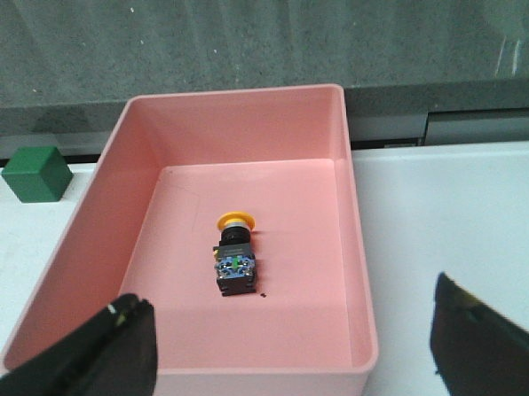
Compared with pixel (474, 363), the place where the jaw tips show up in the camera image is higher.
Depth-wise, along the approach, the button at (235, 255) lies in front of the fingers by 26.4 centimetres.
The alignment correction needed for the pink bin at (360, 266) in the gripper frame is 5.0 centimetres to the right and 7.6 centimetres down.
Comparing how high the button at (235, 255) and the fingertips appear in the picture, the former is higher.
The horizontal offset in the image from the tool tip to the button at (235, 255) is 4.7 centimetres to the left.
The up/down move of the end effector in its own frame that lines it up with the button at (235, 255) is 11.8 centimetres down.
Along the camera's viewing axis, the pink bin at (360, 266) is 30.0 centimetres out.
